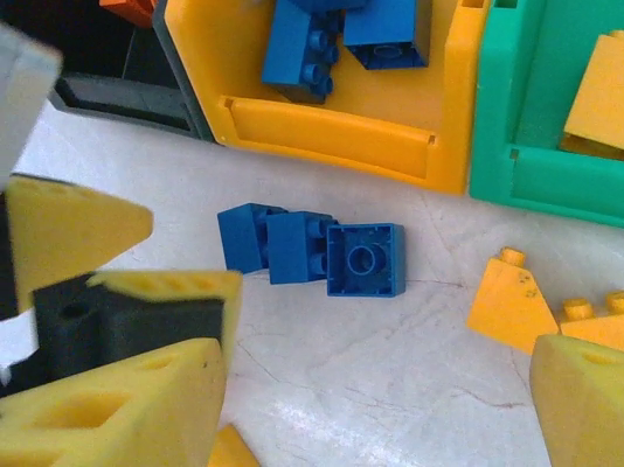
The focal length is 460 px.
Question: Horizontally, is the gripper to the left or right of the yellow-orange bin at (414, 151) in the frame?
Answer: left

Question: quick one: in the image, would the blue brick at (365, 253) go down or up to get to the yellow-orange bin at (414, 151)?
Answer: up

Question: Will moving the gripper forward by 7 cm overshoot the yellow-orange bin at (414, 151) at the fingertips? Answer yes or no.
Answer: no

